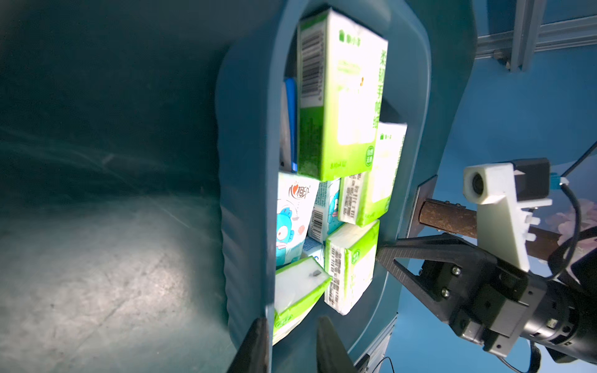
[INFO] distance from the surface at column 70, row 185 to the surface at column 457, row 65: 61.4 cm.
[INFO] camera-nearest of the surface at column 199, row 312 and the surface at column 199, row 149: The surface at column 199, row 149.
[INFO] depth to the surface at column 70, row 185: 8.8 cm.
